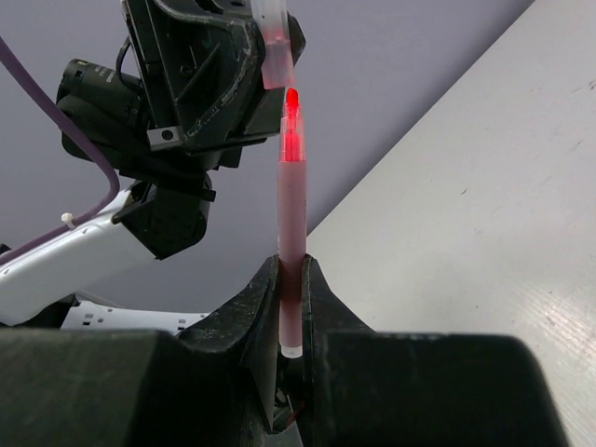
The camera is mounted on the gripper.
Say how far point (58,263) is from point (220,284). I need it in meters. 0.464 m.
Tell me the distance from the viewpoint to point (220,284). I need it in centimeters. 78.0 cm.
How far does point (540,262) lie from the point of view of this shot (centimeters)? 40.4 cm.
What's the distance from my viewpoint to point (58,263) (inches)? 12.9 in.
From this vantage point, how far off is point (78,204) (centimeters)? 64.0 cm.
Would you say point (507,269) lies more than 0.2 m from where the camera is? Yes.
